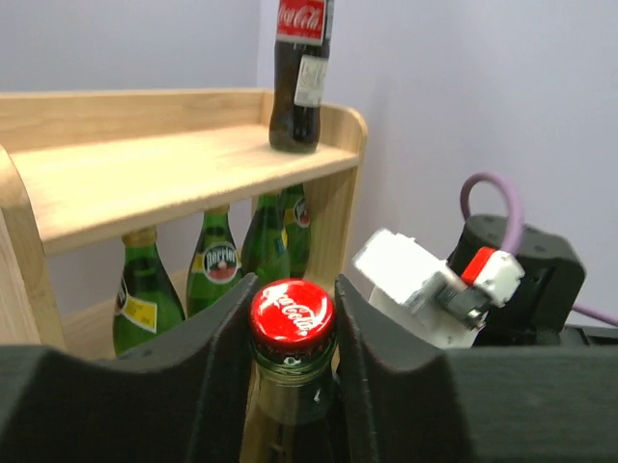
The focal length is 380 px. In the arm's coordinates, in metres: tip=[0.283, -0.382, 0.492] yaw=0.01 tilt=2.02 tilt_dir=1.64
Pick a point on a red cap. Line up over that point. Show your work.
Red cap: at (293, 311)
Spot straight below the gripper: (285, 365)
Gap right in the image ≈ 0.000 m
Gap up in the image ≈ -0.026 m (as if seen from straight overhead; perspective puts the point's pixel above the landing spot)
Image right, in the arm's axes = (cos(yaw), sin(yaw)) = (cos(0.01), sin(0.01)) = (1.000, 0.010)
Image up, in the arm's axes = (-sin(yaw), cos(yaw)) = (-0.010, 1.000)
Move = gap right × image right + gap up × image up = 0.000 × (1.000, 0.010) + (-0.026) × (-0.010, 1.000) = (0.000, -0.026) m
Target = tip + move = (0.283, -0.382) + (0.000, -0.026) = (0.283, -0.408) m
Distance to move = √(0.000² + (-0.026)²) = 0.026 m
Lined up before moving (within 0.02 m)? 0.026 ≥ 0.02, so no
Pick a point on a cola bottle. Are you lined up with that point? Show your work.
Cola bottle: at (305, 19)
Spot straight below the gripper: (285, 365)
Gap right in the image ≈ -0.014 m (as if seen from straight overhead; perspective puts the point's pixel right of the landing spot)
Gap up in the image ≈ 0.327 m
Image right, in the arm's axes = (cos(yaw), sin(yaw)) = (cos(0.01), sin(0.01)) = (1.000, 0.010)
Image up, in the arm's axes = (-sin(yaw), cos(yaw)) = (-0.010, 1.000)
Move = gap right × image right + gap up × image up = -0.014 × (1.000, 0.010) + 0.327 × (-0.010, 1.000) = (-0.017, 0.327) m
Target = tip + move = (0.283, -0.382) + (-0.017, 0.327) = (0.266, -0.055) m
Distance to move = √((-0.017)² + 0.327²) = 0.327 m
Lined up (within 0.02 m)? 0.327 ≥ 0.02, so no
